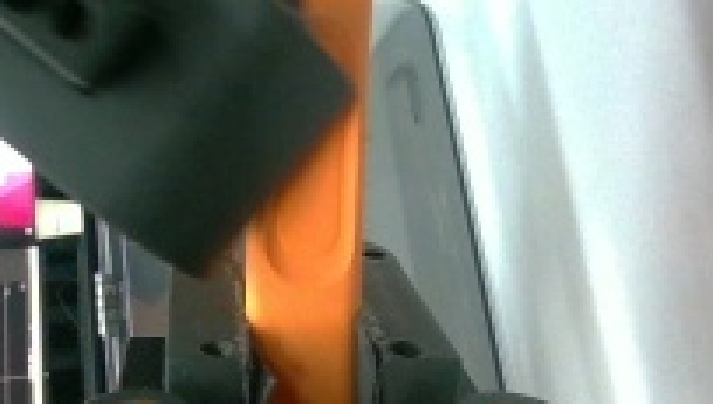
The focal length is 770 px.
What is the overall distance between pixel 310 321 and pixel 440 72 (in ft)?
0.550

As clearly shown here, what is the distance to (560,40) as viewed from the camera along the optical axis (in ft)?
0.625

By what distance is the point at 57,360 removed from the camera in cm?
164.7

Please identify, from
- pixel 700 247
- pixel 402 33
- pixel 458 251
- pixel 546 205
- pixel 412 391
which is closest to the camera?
pixel 412 391

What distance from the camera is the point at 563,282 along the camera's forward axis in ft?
0.630

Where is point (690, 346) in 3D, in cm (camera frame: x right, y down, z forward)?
(6.2, 2.8, 15.8)

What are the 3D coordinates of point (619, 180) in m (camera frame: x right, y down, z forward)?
(0.054, -0.004, 0.174)

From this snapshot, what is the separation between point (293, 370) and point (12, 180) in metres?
1.779

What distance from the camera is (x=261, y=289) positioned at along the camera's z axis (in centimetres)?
8.4

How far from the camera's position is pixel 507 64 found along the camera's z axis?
210mm

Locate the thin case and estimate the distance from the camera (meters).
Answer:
(314, 265), 0.085 meters

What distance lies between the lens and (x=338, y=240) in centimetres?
8.5

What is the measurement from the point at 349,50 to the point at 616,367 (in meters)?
0.120

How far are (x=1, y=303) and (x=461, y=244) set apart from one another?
162.7 cm

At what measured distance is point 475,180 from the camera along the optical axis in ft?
0.741

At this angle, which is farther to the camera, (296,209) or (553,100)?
(553,100)

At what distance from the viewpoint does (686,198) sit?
0.158 m

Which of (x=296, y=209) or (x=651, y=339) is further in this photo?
(x=651, y=339)
